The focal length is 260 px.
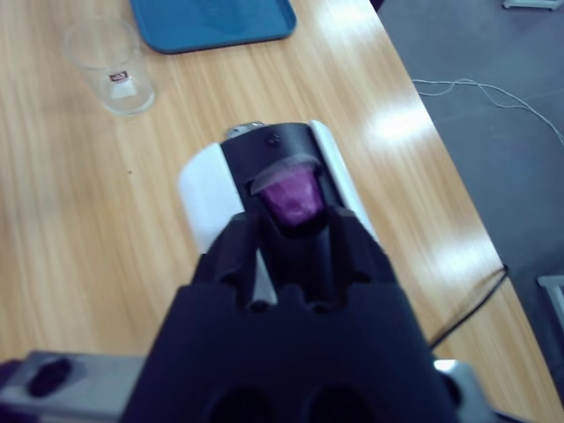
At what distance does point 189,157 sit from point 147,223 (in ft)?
0.326

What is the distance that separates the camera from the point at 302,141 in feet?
0.438

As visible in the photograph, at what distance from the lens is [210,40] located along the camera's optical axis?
1.252ft

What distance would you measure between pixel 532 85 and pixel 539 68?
0.226 meters

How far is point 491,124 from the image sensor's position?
1555mm

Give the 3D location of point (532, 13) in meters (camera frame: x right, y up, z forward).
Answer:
(1.977, 1.712, 1.984)

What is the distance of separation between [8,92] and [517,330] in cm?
78.1

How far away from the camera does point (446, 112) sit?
149.2 centimetres

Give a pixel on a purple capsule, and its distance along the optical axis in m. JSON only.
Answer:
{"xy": [293, 196], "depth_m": 0.125}

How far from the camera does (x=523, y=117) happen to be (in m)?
1.643

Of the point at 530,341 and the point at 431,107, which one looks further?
the point at 431,107

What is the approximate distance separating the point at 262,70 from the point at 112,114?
216 millimetres

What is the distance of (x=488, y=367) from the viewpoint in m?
0.371

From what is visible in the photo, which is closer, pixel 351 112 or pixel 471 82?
pixel 351 112

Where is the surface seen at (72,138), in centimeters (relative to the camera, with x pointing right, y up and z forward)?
(-26.4, 10.4, 31.4)

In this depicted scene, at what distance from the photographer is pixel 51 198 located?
0.967 feet

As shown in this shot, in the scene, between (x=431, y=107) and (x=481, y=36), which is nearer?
(x=431, y=107)

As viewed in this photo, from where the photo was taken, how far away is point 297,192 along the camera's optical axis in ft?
0.412
